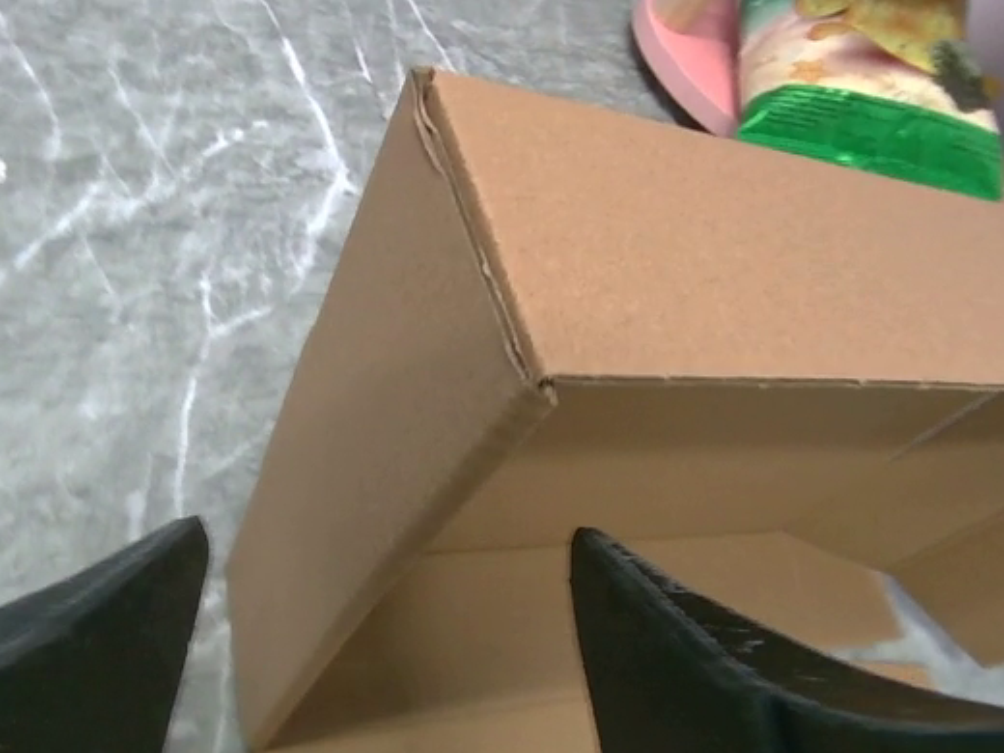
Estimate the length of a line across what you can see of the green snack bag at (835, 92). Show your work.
Real size ≈ 14.8 cm
Edge pixels: (740, 92), (989, 92)
Size in the image = 989 - 740 = 249 px
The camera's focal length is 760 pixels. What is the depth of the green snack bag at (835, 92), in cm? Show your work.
Depth = focal length * real size / size in the image = 760 * 14.8 / 249 = 45.2 cm
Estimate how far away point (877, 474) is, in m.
0.304
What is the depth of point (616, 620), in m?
0.115
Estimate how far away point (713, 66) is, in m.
0.493
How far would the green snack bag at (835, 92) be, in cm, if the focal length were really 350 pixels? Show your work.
Depth = focal length * real size / size in the image = 350 * 14.8 / 249 = 20.8 cm
